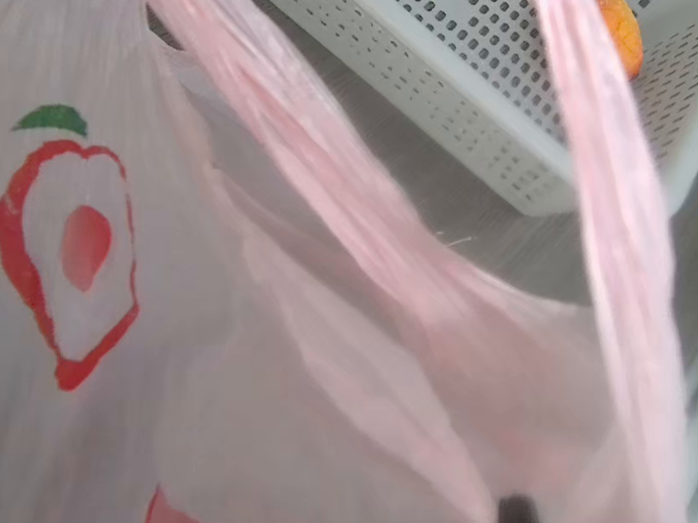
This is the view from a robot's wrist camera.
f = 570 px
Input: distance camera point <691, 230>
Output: 14.7 in
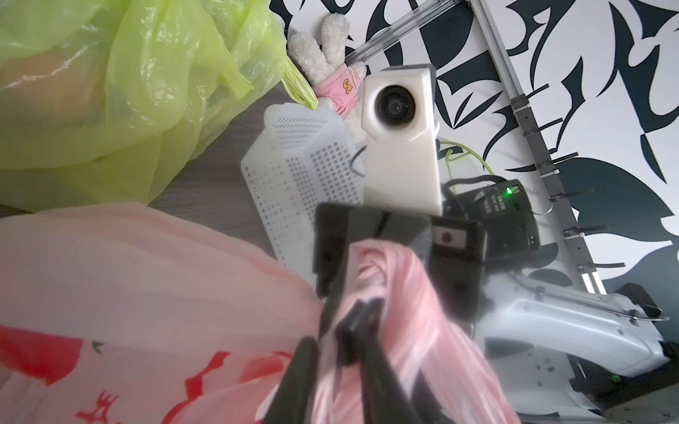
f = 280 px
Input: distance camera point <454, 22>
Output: 27.8 in
